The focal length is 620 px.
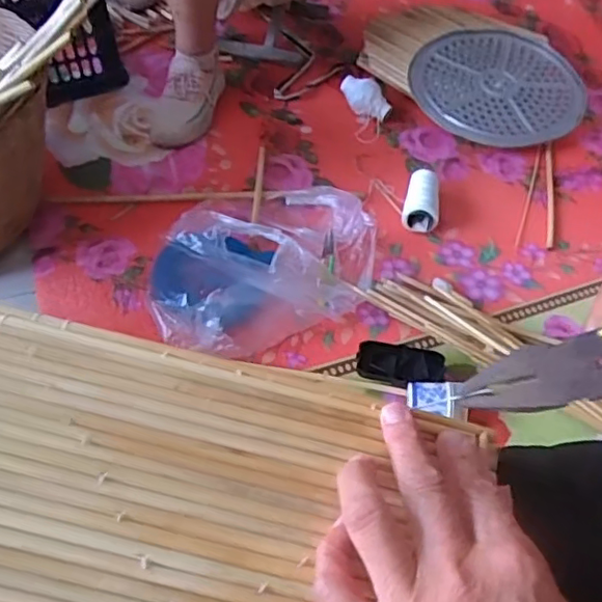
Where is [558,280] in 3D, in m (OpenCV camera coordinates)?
(0.372, -0.029, 0.891)

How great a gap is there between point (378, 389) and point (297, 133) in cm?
52.5

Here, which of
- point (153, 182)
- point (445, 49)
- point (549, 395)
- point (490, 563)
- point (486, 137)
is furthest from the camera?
point (445, 49)

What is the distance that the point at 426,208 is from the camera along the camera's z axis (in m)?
0.92

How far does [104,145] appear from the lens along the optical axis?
101.9 cm

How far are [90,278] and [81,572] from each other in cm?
64.6

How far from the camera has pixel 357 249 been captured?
874 millimetres

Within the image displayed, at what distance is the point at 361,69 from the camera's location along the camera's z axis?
1.19 metres

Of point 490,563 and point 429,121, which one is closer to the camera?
point 490,563

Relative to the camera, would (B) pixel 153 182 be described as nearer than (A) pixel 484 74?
Yes

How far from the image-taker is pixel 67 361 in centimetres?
31.2

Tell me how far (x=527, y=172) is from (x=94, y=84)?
30.42 inches

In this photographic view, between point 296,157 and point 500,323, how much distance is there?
440 millimetres

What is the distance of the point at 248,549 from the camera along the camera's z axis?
0.897ft

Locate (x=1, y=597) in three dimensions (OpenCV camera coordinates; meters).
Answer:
(-0.120, 0.118, 0.246)

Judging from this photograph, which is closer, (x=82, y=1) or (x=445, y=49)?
(x=82, y=1)

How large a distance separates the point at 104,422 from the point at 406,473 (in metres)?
0.14

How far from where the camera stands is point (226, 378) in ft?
1.04

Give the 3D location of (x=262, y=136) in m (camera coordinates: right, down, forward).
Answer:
(-0.067, -0.283, 1.061)

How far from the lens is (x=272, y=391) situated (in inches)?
12.51

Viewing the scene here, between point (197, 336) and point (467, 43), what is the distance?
83.3 centimetres

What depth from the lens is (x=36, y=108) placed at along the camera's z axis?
768mm

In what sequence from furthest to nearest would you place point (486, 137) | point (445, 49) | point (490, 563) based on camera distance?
1. point (445, 49)
2. point (486, 137)
3. point (490, 563)
